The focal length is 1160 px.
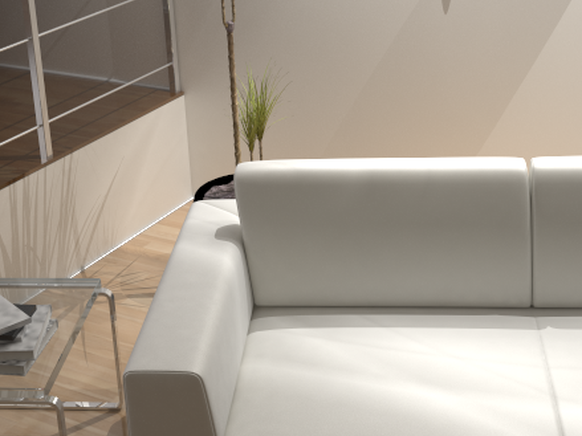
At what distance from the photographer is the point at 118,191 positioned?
4218 mm

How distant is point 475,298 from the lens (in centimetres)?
292

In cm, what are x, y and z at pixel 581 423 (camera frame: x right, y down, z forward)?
(60, 42, 249)

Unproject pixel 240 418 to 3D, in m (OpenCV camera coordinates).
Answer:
(-0.11, 0.43, 2.56)

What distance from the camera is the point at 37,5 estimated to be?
4685 mm

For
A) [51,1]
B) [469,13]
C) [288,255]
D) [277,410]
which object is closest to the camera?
[277,410]

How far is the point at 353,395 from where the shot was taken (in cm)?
260

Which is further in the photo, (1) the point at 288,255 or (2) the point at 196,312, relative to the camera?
(1) the point at 288,255

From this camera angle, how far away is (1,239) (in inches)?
146

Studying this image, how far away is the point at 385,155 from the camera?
4.13m

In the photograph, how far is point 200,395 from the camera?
2391 mm

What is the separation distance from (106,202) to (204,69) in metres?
0.64

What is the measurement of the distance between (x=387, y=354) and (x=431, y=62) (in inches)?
56.8

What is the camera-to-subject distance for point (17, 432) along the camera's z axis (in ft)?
10.6

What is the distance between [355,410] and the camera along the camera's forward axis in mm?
2554

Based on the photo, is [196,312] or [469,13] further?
[469,13]

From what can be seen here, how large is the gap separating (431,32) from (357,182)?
113cm

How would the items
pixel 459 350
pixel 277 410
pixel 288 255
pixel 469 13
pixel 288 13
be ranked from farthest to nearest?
pixel 288 13
pixel 469 13
pixel 288 255
pixel 459 350
pixel 277 410

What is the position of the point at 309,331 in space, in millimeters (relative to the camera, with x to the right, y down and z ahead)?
(43, 272, 2862)

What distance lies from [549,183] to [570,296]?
0.28 meters

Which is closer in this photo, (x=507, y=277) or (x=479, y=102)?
(x=507, y=277)

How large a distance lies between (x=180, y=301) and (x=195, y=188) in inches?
79.5

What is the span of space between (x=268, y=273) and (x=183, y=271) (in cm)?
26
